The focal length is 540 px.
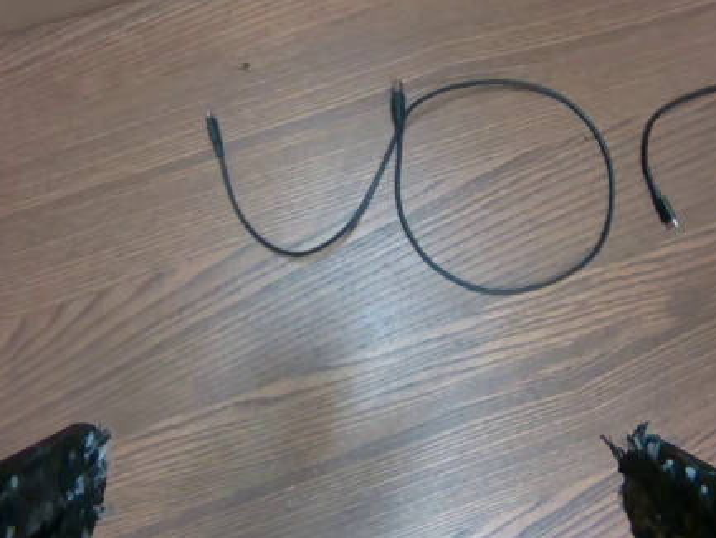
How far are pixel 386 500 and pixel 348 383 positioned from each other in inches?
3.92

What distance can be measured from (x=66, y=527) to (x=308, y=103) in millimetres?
453

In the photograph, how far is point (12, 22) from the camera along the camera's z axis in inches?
19.20

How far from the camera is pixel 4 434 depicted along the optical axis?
0.438m

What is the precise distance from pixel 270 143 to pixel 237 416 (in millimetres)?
239

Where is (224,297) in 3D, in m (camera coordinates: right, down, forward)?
(-0.114, 0.024, 0.462)

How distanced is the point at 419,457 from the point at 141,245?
297 mm

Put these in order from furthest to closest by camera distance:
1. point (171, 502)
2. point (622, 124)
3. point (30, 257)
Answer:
point (622, 124) → point (30, 257) → point (171, 502)

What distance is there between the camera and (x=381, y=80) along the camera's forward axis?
50.0 centimetres

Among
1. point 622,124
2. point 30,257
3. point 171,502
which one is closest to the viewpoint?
point 171,502

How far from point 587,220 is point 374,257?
198 millimetres

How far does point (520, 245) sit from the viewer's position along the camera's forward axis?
47.6 cm

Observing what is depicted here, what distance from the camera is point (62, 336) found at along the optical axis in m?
0.452

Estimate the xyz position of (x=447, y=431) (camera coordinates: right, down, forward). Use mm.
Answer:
(75, 136, 447)

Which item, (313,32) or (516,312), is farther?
(313,32)

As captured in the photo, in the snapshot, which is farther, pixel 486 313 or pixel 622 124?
pixel 622 124

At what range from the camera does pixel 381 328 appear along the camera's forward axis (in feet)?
1.511

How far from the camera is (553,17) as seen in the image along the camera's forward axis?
51.7 centimetres

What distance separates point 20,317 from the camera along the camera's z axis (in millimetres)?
454

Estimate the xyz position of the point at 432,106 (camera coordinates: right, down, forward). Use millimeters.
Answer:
(70, -150, 497)

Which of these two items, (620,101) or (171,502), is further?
(620,101)

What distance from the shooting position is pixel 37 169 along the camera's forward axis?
0.477 metres

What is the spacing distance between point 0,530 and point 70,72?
1.711 ft
